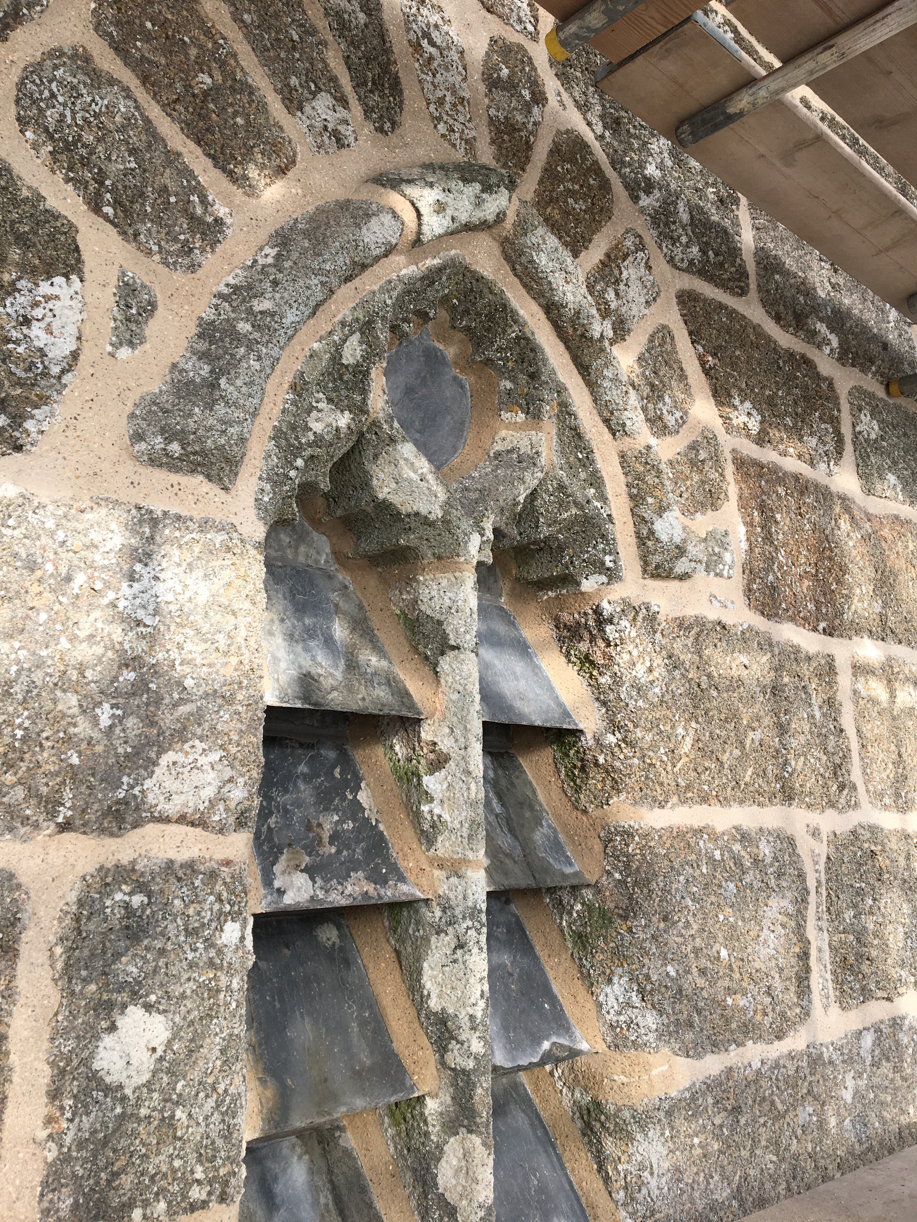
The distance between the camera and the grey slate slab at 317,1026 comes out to 8.2 feet.
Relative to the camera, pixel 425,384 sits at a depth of 9.8 feet.
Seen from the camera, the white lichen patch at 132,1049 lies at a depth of 6.7 feet.
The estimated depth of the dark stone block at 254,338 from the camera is 7.8 feet.
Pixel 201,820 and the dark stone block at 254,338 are 2.7 feet apart.
